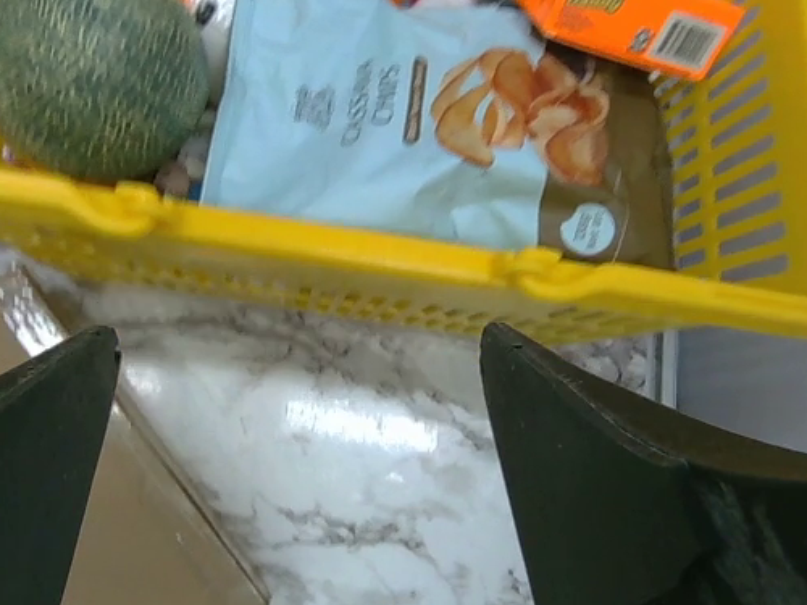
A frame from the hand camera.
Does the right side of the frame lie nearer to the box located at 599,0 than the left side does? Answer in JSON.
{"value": "yes"}
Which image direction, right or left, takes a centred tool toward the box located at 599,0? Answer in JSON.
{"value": "right"}
